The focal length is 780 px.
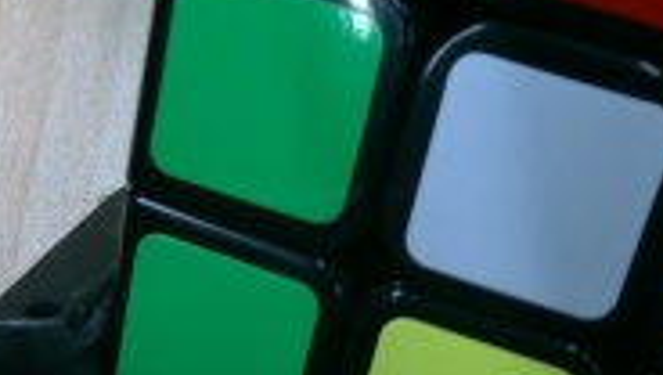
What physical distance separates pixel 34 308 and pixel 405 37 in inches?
1.42

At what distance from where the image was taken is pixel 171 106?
0.06 meters

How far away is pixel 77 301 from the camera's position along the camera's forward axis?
6.3 centimetres

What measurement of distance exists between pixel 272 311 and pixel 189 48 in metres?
0.02

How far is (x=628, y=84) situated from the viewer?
4.6cm

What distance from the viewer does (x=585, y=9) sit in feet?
0.15

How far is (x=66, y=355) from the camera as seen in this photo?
60 mm

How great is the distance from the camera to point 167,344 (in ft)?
0.19

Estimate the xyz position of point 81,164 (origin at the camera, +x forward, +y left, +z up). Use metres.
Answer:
(0.124, 0.037, 0.003)

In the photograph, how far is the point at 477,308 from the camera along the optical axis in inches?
2.06

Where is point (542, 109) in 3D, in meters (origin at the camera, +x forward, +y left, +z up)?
(0.048, -0.013, 0.005)

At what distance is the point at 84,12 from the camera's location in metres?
0.13

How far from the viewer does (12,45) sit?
13.4 centimetres

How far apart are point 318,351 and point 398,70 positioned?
21mm

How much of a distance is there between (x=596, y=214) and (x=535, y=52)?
1.1 centimetres

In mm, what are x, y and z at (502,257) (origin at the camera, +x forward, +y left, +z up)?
(51, -11, -5)

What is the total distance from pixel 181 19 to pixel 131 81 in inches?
3.06

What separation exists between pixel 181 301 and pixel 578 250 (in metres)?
0.03
